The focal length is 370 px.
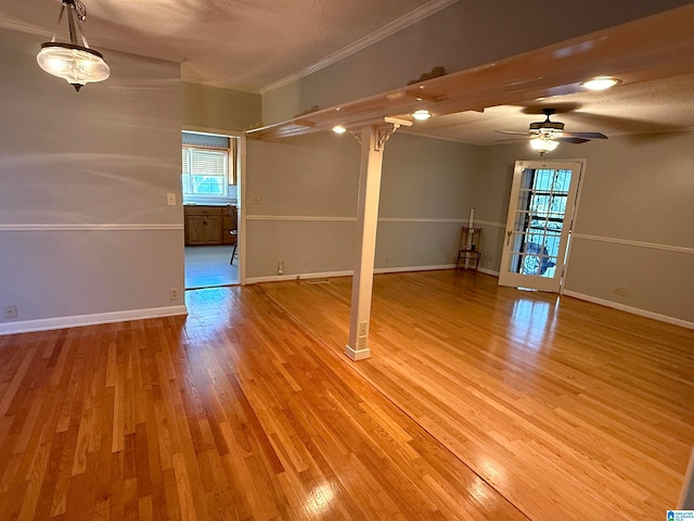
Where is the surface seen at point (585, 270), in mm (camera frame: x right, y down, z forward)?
(3584, 155, 5516)

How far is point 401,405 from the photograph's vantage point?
261 cm

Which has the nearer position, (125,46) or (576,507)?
(576,507)

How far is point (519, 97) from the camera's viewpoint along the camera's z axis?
190cm

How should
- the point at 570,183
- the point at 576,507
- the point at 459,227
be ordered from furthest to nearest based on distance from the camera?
the point at 459,227 → the point at 570,183 → the point at 576,507

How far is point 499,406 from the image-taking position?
104 inches

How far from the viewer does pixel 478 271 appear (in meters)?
7.12

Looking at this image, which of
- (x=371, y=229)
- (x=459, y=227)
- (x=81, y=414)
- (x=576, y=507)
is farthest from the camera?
(x=459, y=227)

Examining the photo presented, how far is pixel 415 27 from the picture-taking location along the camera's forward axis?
2.17 metres

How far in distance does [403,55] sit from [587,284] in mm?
4876

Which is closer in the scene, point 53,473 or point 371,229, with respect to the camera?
point 53,473

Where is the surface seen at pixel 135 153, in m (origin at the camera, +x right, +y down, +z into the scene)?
(-2.03, -1.02, 3.50)

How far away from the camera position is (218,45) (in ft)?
10.0

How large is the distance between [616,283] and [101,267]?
6.41m

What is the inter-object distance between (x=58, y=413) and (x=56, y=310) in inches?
61.6

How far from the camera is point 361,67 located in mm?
2686

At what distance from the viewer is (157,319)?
385 centimetres

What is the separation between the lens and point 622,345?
3887 millimetres

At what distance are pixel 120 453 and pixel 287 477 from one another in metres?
0.93

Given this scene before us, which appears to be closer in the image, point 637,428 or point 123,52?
point 637,428

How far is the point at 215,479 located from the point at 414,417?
1.28 meters

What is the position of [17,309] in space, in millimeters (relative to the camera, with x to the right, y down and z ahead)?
(-2974, 446, 3311)

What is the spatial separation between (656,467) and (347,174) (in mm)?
4839
